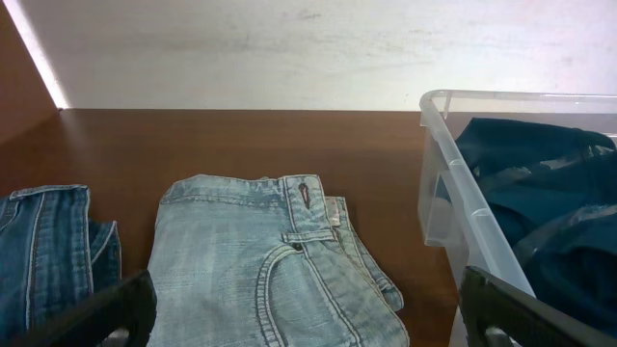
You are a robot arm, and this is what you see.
Depth check: is the spot at pixel (518, 230) in front of the spot at pixel (164, 58) from the camera's point of view? (Y/N)
Y
How far from the camera would you say the spot at pixel (338, 102) is?
It's about 617 mm away.
Quick one: the spot at pixel (469, 186) nearer the lens than the spot at pixel (298, 19)? (Y/N)
Y
Tell me how far it is between the spot at pixel (518, 230) and the spot at pixel (97, 153).
Roughly 573 mm.
